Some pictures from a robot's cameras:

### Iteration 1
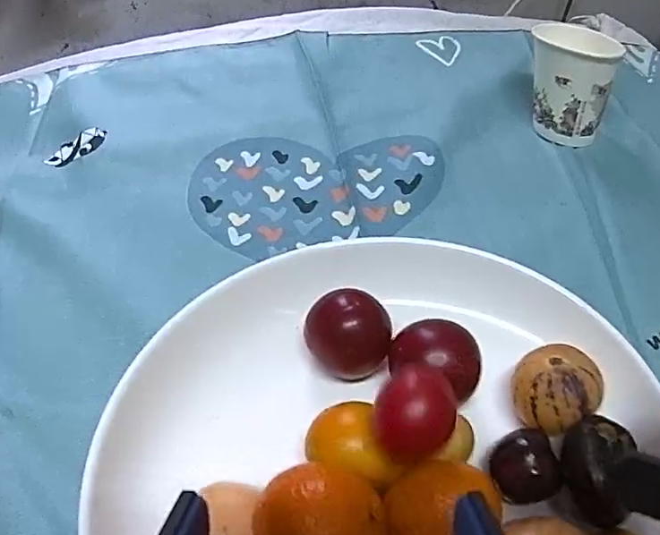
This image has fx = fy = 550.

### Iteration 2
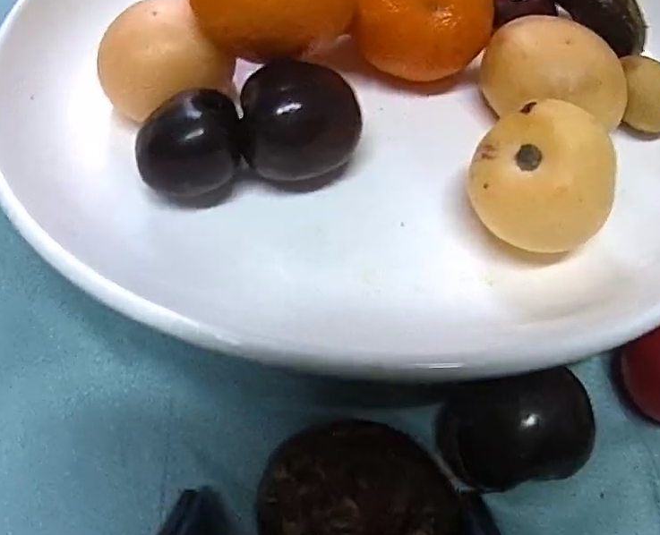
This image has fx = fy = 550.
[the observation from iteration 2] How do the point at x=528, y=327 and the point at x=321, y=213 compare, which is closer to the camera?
The point at x=528, y=327
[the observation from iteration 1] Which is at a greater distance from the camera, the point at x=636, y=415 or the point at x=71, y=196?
The point at x=71, y=196

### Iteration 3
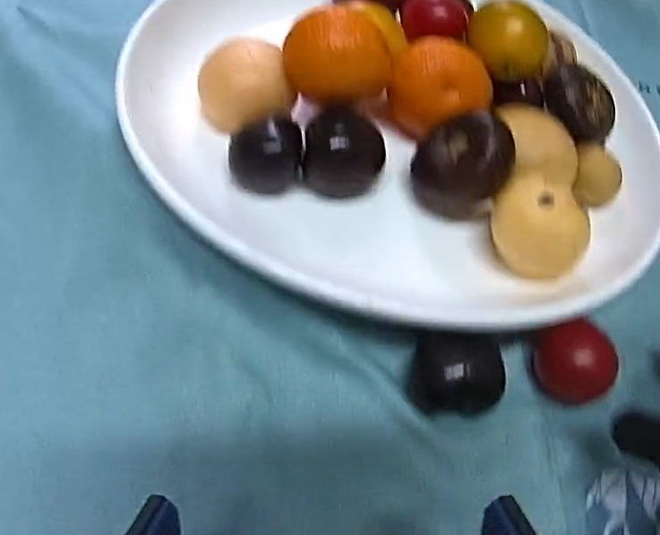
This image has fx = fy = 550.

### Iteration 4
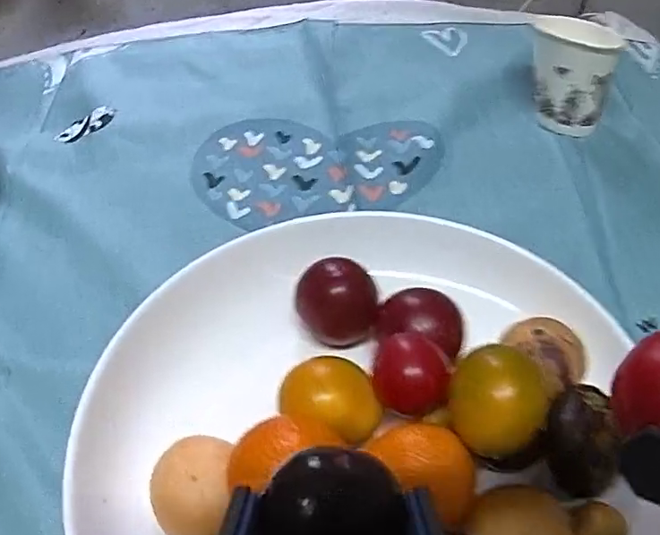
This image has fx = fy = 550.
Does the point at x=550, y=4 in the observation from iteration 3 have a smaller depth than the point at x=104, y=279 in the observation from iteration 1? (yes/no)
No
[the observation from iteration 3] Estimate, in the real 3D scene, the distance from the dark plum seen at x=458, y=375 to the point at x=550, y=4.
Approximately 32.5 centimeters
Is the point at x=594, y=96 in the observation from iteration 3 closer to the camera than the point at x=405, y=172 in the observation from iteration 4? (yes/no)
Yes
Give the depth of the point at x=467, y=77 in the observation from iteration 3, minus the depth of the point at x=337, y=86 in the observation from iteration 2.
7.9 centimeters
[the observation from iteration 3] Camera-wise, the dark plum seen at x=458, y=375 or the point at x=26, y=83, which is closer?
The dark plum seen at x=458, y=375
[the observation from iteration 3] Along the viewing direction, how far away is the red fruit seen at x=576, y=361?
Approximately 17.7 centimeters
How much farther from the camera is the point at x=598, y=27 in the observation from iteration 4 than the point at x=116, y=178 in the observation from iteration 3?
15.6 centimeters
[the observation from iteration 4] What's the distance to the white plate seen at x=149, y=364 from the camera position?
Approximately 22.9 centimeters
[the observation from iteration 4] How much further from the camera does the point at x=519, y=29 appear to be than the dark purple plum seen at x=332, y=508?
Approximately 39.1 centimeters
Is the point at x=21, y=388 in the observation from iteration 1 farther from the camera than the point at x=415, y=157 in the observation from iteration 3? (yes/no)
Yes
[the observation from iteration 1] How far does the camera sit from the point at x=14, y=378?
Approximately 24.6 centimeters
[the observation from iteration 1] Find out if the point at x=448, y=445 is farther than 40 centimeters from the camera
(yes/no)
No
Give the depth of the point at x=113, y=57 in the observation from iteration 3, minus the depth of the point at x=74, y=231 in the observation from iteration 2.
13.6 centimeters
